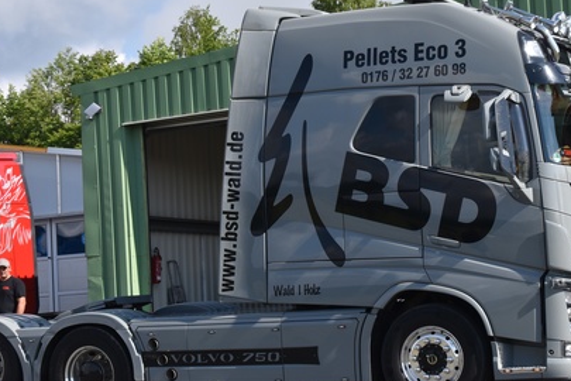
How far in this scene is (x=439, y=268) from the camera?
10564mm

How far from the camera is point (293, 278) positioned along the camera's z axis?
11.1 meters

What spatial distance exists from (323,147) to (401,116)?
79cm

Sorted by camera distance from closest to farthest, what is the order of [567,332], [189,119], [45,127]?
[567,332] < [189,119] < [45,127]

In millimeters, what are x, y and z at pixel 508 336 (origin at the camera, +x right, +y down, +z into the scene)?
(1924, 1260, 10330)

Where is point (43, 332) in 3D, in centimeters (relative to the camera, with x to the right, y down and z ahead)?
(-245, 143, 1212)

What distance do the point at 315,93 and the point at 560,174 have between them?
94.9 inches

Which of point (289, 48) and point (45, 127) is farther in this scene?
point (45, 127)

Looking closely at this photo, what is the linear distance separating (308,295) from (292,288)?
168 millimetres

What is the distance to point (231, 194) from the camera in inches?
452

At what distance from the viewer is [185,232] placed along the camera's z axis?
2145cm

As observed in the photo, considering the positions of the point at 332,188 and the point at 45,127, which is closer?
the point at 332,188

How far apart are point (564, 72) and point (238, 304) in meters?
3.73

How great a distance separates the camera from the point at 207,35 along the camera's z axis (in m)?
59.0

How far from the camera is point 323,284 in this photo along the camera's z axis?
433 inches

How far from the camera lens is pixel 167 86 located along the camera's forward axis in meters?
18.6

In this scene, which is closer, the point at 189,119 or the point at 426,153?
the point at 426,153

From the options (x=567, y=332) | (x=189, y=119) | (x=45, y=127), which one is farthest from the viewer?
(x=45, y=127)

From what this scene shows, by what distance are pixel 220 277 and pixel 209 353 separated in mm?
732

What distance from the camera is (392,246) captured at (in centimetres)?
1076

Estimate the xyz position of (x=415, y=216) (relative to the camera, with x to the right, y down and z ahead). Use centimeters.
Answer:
(115, 23, 1064)

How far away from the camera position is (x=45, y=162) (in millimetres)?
28085

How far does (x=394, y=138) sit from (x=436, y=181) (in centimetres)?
58
